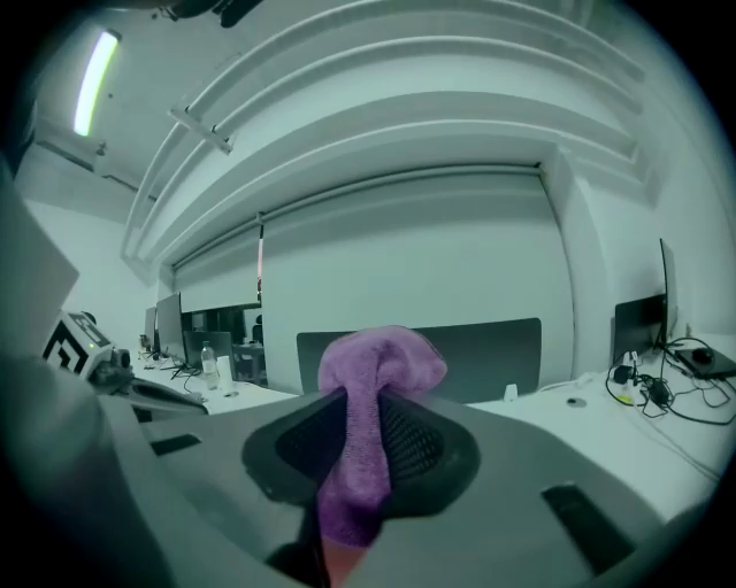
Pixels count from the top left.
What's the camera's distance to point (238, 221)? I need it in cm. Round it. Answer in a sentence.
Along the camera's viewing axis, point (238, 221) is 101cm out.
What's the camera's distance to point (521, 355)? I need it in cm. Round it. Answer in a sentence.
Along the camera's viewing axis, point (521, 355) is 40cm out.
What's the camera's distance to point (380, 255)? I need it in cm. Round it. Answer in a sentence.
Along the camera's viewing axis, point (380, 255) is 80cm out.
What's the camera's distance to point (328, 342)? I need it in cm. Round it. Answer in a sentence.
Along the camera's viewing axis, point (328, 342) is 55cm out.
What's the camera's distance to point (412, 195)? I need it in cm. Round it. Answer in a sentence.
Along the camera's viewing axis, point (412, 195) is 78cm out.
